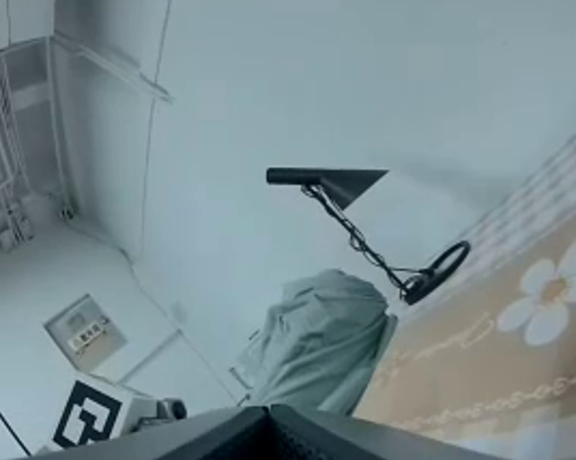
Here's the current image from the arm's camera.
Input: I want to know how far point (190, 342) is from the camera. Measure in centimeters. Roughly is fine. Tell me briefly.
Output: The z-distance from the camera to point (190, 342) is 252cm.
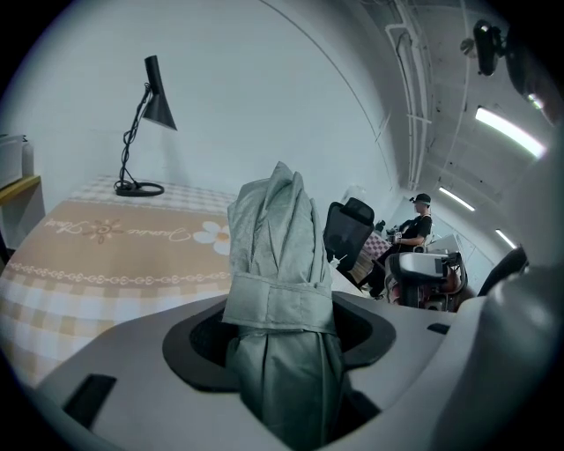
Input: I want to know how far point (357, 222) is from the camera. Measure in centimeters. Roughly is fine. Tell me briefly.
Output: The z-distance from the camera to point (357, 222) is 119cm.
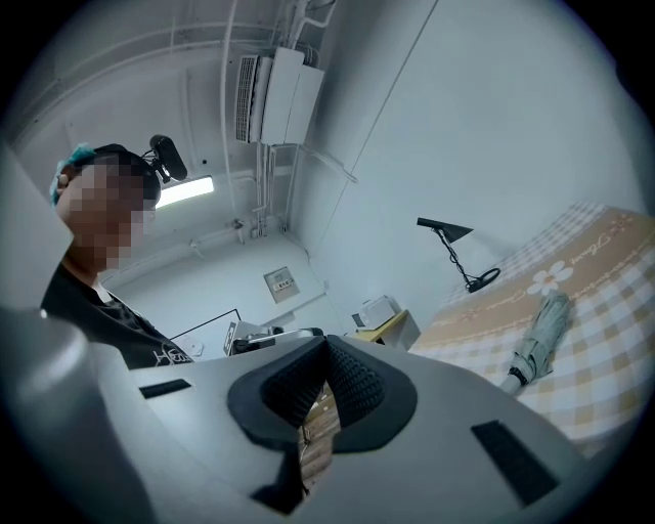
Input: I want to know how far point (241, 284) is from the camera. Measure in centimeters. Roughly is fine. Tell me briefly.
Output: The z-distance from the camera to point (241, 284) is 232cm.
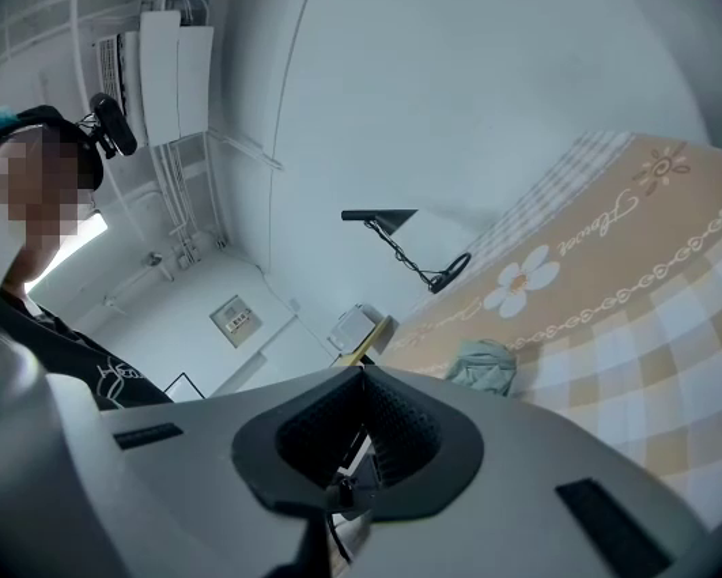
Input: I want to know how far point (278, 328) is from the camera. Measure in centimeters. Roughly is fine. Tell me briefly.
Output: The z-distance from the camera to point (278, 328) is 252cm.
